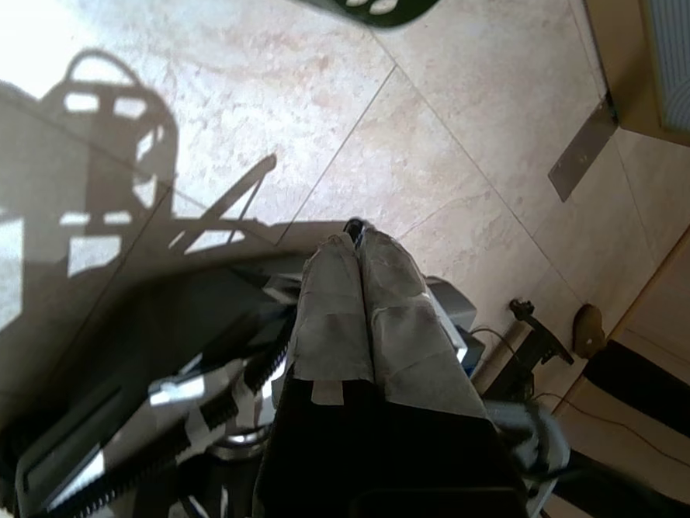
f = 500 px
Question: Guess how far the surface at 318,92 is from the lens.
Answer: 0.734 meters

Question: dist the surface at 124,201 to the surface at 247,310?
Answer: 0.210 meters

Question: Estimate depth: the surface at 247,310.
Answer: 0.641 meters

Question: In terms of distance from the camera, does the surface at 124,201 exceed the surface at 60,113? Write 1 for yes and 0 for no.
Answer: 1

